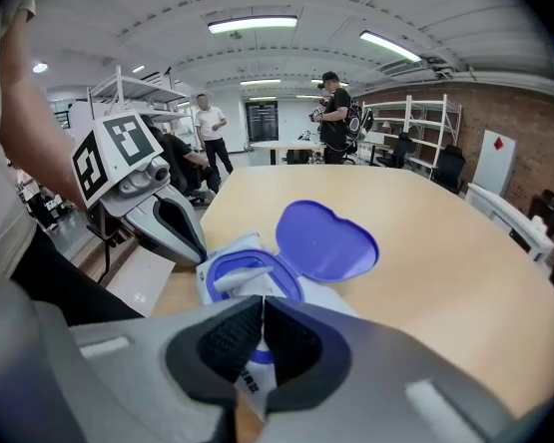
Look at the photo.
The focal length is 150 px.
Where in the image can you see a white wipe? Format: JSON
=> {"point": [236, 279]}
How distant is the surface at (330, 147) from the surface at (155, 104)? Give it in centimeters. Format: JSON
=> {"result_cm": 333.3}
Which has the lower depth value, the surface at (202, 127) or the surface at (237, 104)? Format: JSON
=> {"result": "surface at (202, 127)"}
